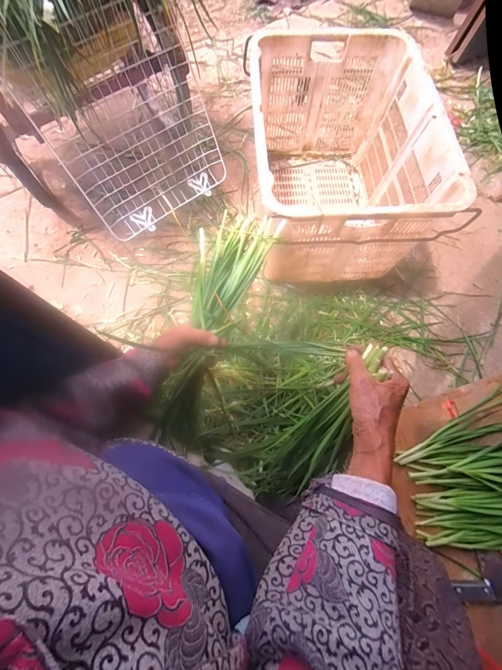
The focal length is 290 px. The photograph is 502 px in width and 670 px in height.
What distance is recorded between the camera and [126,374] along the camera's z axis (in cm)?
43.5

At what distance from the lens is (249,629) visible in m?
0.254

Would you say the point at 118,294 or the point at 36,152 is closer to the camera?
the point at 118,294

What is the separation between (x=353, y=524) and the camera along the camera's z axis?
0.293 metres

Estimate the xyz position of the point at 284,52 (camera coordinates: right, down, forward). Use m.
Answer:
(0.107, -0.905, 0.927)

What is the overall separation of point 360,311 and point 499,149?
42.01 inches

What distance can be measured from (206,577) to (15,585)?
0.147 meters

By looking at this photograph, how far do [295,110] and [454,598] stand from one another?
1.387 metres

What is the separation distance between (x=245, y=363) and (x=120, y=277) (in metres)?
0.558

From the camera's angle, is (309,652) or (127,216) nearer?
(309,652)

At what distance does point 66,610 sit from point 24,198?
141.0 centimetres

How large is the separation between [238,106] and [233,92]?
3.83 inches

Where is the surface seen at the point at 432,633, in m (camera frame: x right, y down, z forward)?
(0.186, 0.306, 0.300)

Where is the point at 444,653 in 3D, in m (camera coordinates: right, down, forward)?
(0.190, 0.312, 0.287)

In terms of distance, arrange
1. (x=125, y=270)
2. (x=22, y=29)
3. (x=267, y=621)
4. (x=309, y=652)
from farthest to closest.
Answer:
1. (x=125, y=270)
2. (x=22, y=29)
3. (x=267, y=621)
4. (x=309, y=652)

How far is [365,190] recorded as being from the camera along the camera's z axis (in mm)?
1187

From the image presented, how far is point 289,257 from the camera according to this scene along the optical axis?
2.812 ft

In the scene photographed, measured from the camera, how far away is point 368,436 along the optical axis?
337 mm

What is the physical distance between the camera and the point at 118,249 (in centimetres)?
104.5

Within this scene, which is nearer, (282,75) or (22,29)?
(22,29)

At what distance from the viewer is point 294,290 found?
98.9cm

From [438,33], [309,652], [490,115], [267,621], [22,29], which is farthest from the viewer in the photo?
[438,33]

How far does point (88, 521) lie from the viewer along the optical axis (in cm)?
19.7
